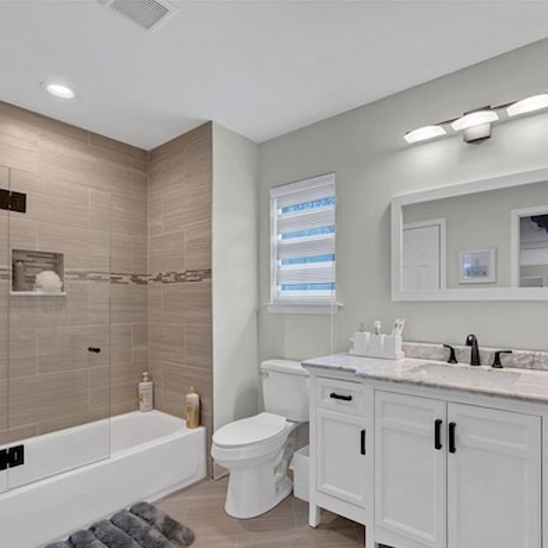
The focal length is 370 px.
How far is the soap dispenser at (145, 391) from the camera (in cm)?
311.5
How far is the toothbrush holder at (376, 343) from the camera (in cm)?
226.6
